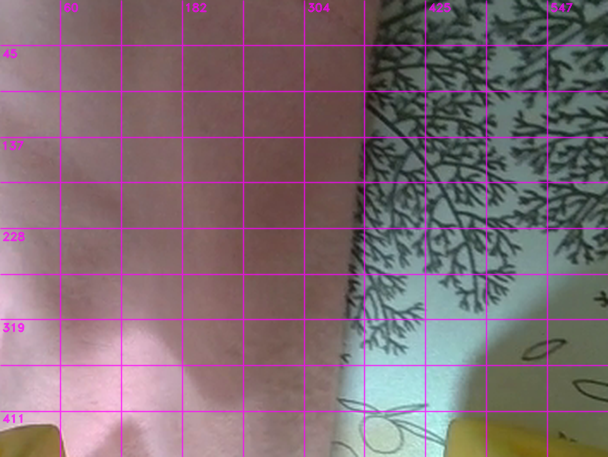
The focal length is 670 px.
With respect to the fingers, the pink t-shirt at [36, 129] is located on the left.
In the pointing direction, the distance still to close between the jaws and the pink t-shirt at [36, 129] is 3.0 cm.
